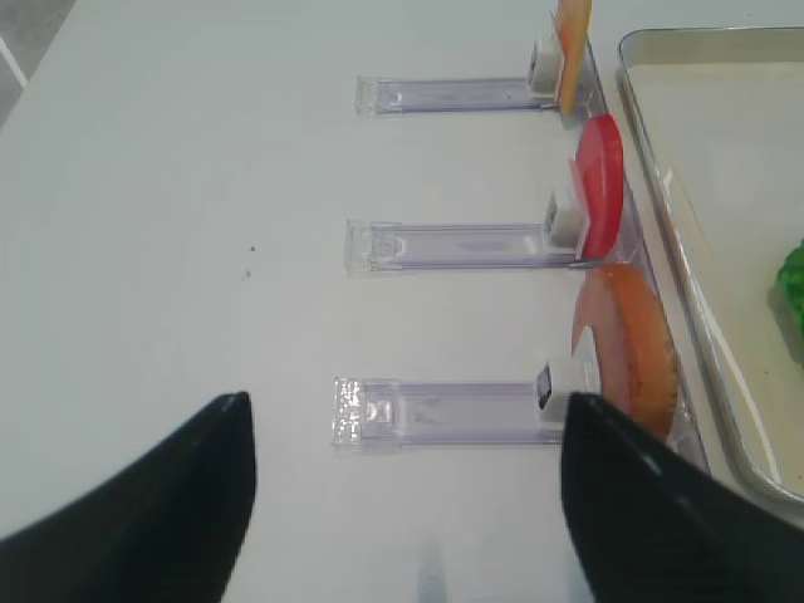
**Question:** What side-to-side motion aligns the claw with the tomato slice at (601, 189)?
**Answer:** Right by 10.2 cm.

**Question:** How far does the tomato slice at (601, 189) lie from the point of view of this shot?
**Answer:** 31.6 cm.

